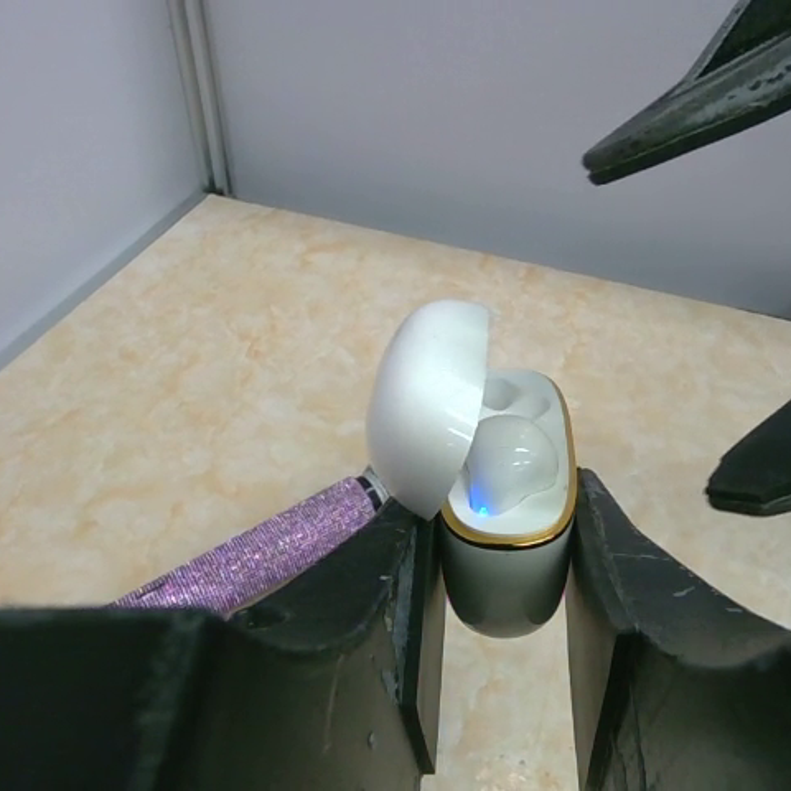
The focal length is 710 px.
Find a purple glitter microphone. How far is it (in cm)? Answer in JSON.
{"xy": [223, 580], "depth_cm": 42.4}
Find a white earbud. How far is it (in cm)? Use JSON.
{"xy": [514, 468], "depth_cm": 11.3}
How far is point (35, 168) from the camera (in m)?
0.615
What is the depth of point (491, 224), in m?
0.838
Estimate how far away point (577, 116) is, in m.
0.732
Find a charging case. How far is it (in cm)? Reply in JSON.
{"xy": [437, 394], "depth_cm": 10.4}
